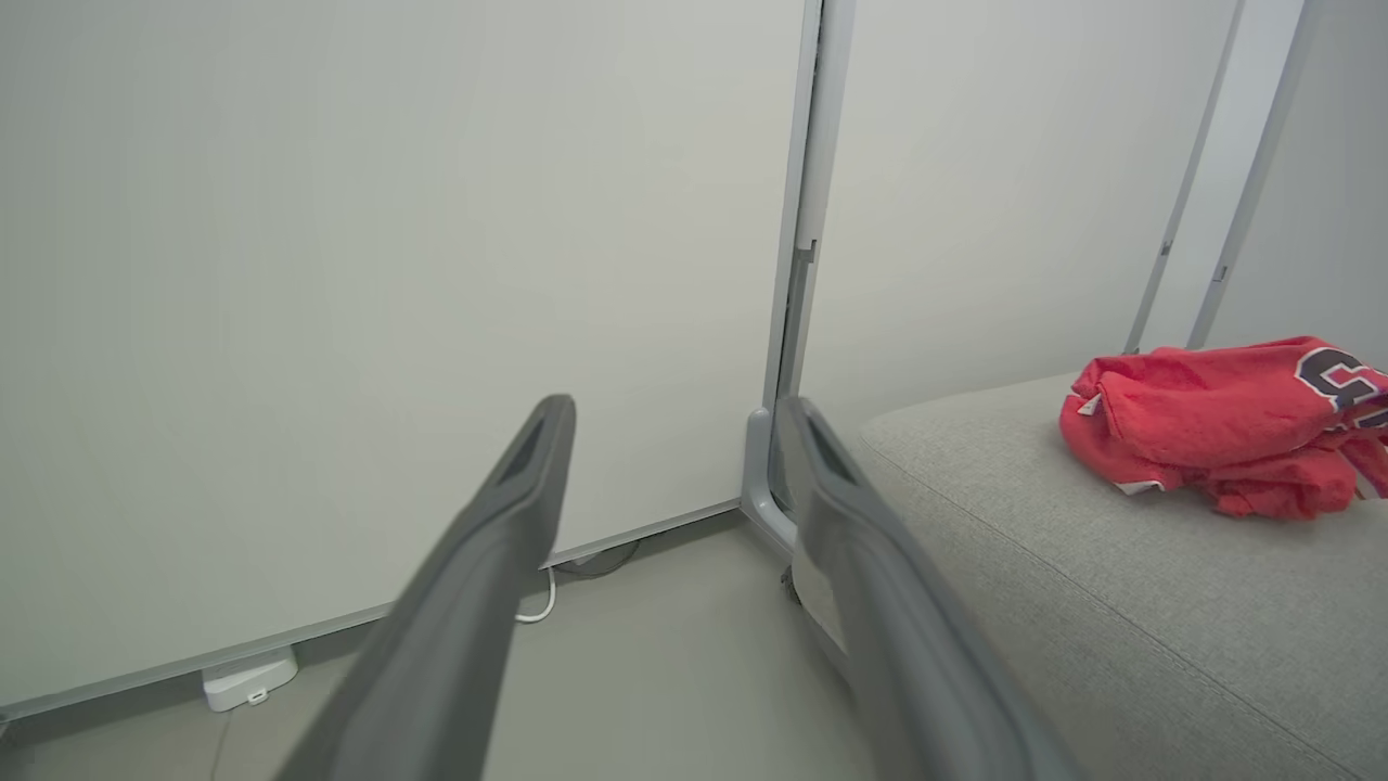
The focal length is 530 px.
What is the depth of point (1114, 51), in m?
0.921
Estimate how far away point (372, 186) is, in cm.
50.4
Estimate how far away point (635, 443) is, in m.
0.756
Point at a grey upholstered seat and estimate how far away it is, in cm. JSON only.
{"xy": [1183, 622], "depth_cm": 32.7}
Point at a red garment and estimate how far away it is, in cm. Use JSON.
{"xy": [1250, 424], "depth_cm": 36.6}
